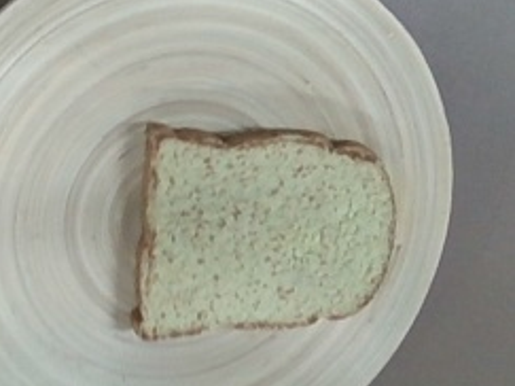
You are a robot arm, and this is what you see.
the plate camera depth (cm): 41.8
true distance the plate near (206, 32) to the bread near (268, 223) (cm): 10.9
the bread near (268, 223) measured width (cm): 14.3
